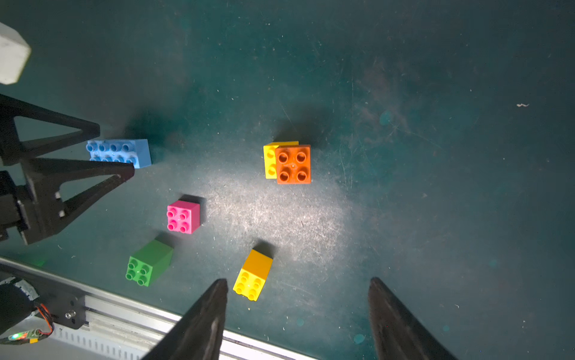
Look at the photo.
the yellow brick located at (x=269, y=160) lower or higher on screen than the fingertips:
higher
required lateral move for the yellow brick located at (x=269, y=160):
left
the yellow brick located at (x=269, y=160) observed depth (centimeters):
20.6
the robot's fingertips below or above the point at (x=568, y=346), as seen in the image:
above
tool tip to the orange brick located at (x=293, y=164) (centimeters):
10.8
